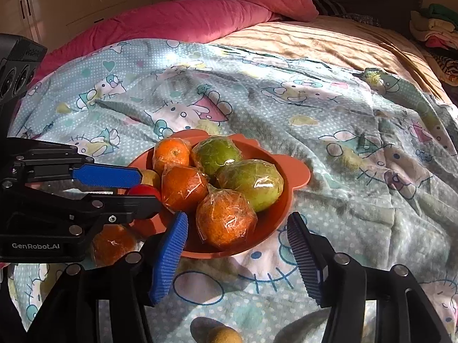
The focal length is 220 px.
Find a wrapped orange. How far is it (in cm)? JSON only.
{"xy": [226, 218], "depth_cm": 12.5}
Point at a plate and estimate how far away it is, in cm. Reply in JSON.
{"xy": [291, 177], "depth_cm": 17.3}
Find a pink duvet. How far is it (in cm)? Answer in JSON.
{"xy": [176, 19], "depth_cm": 48.6}
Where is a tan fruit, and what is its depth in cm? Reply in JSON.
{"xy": [224, 341], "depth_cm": 9.6}
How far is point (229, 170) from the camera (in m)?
0.167
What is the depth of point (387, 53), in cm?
53.3
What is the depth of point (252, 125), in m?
0.236
